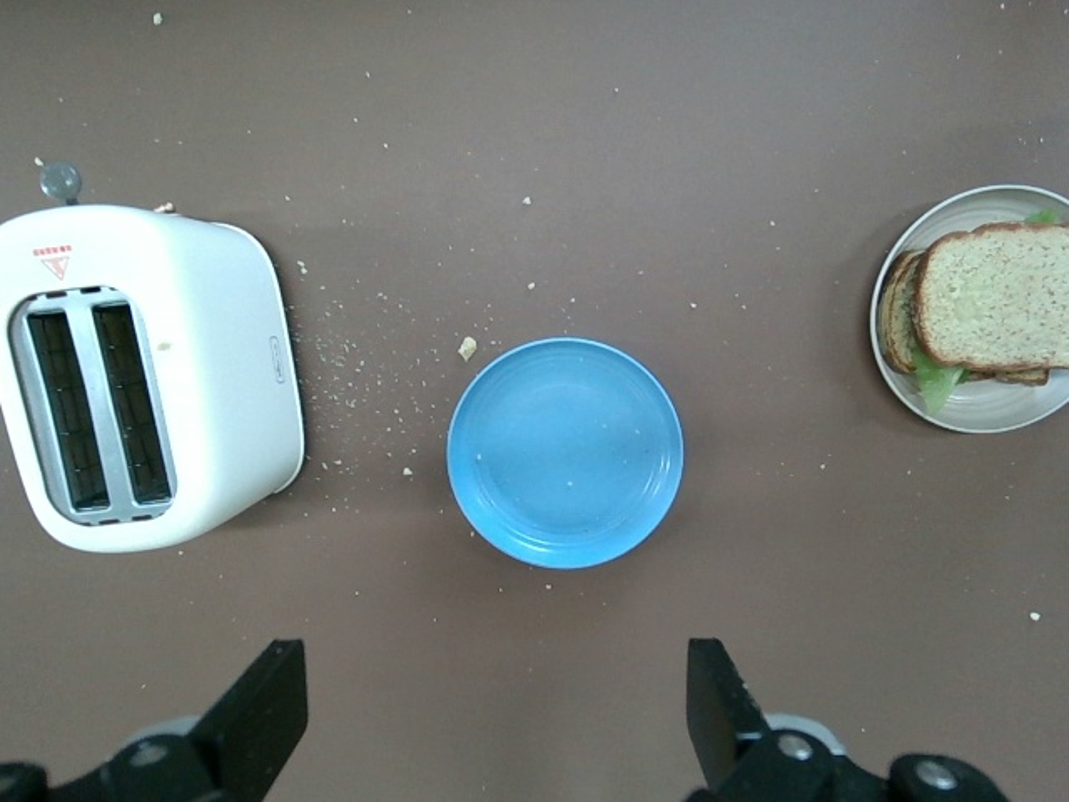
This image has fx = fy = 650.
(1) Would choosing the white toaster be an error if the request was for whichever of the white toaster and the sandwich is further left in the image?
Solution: no
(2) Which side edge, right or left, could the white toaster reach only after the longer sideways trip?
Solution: right
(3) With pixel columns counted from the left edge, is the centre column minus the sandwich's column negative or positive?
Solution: negative
